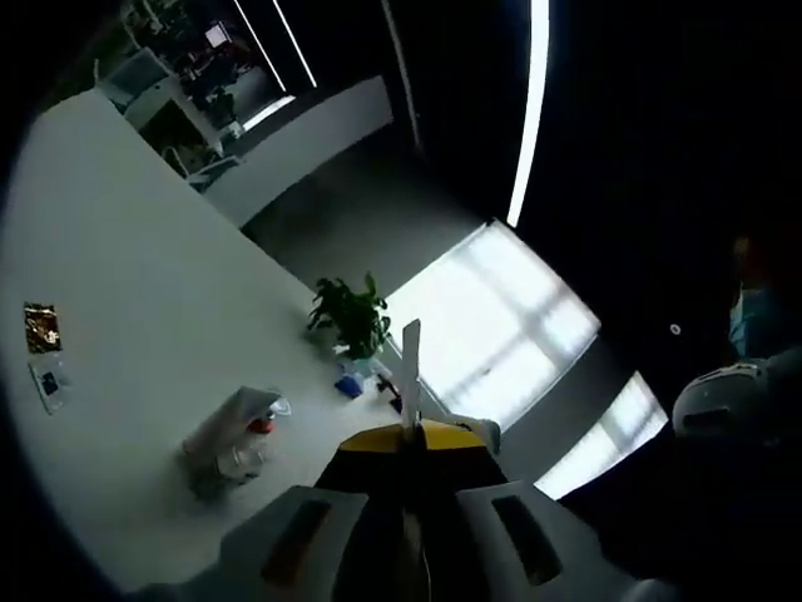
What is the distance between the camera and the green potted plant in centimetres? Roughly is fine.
107
